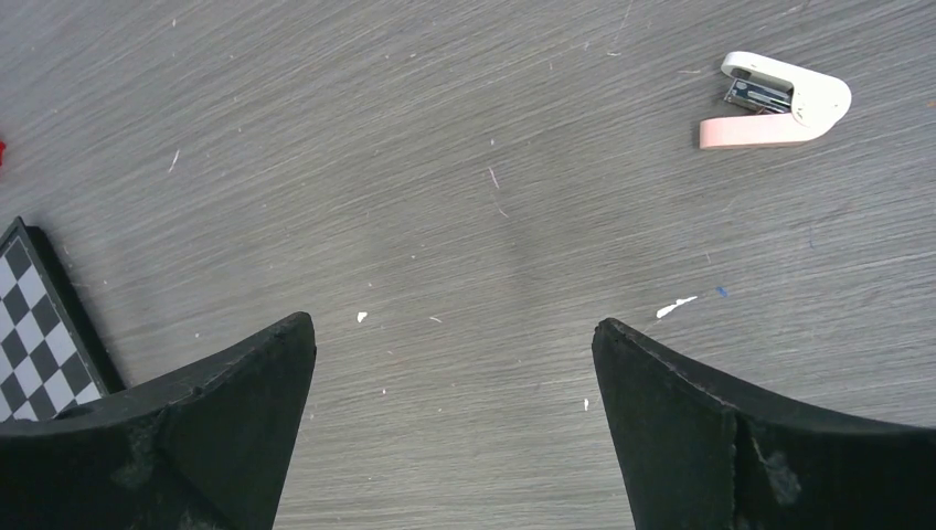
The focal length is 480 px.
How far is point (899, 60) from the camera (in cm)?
25.7
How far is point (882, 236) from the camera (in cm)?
26.5
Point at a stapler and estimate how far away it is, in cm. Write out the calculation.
Pixel: (797, 98)
Opposite edges: (775, 60), (775, 146)
Apparent size = 146 − 60 = 86 px
Physical size ≈ 4.5 cm
Depth = focal length × physical size / apparent size = 480 × 4.5 / 86 = 25.1 cm
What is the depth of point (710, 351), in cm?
30.0
